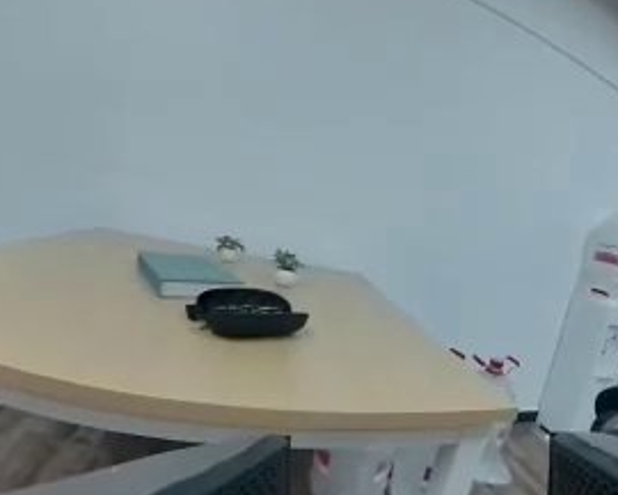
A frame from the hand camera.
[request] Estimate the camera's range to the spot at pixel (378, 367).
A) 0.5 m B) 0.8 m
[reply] A)
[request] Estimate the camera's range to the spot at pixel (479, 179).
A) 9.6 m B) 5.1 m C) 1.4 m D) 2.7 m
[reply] C)
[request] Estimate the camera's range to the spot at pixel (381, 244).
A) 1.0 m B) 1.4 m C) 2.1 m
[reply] B)
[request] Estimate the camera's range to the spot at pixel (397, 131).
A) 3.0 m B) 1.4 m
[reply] B)
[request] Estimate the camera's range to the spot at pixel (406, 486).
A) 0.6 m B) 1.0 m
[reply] B)
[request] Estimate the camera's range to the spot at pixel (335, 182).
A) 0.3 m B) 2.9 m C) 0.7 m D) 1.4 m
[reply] D)
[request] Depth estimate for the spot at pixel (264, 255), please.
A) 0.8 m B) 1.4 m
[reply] B)
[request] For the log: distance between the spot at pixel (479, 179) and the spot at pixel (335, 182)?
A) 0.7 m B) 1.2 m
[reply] A)
